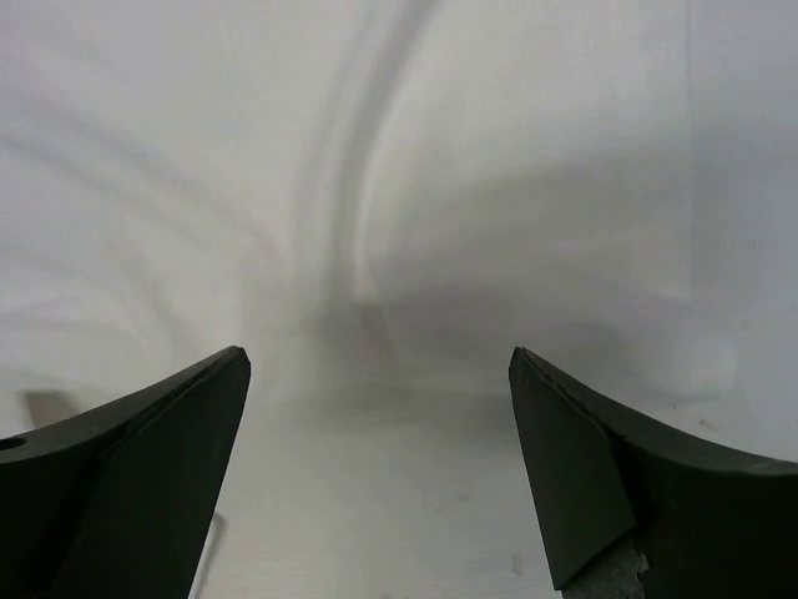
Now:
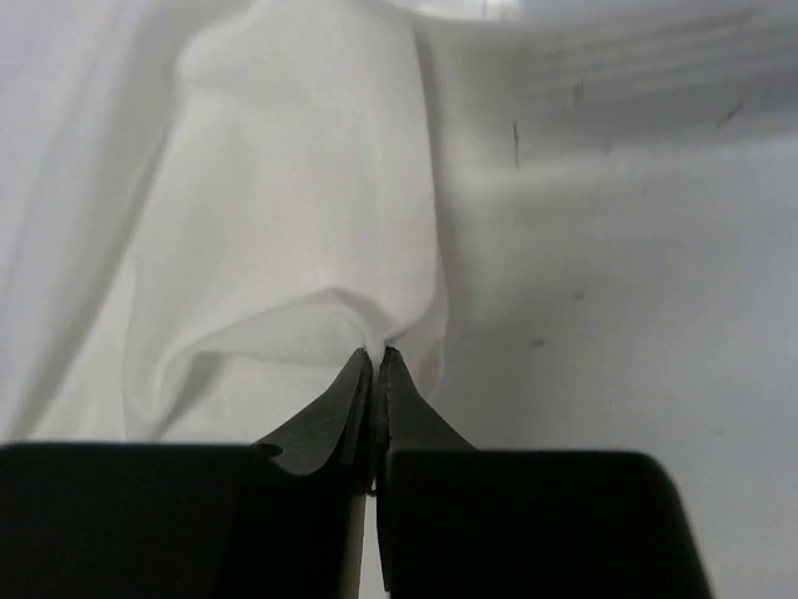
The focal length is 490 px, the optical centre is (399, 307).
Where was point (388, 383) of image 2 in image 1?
on the gripper
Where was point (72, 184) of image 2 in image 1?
out of view
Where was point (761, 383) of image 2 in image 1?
out of view
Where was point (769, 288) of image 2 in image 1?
out of view
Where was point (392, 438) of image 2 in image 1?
on the gripper
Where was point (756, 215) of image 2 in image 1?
out of view
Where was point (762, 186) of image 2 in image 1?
out of view
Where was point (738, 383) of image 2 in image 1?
out of view
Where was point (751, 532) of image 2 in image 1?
out of view
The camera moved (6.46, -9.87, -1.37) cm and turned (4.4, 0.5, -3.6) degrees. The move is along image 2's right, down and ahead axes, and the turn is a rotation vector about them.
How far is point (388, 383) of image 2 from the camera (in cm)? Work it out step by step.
Match in image 1: it moves with the camera, so can't triangulate
Depth by eye ≈ 11.0 cm
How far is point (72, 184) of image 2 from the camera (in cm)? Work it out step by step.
Match in image 1: out of view, so can't triangulate
Depth by eye ≈ 18.7 cm
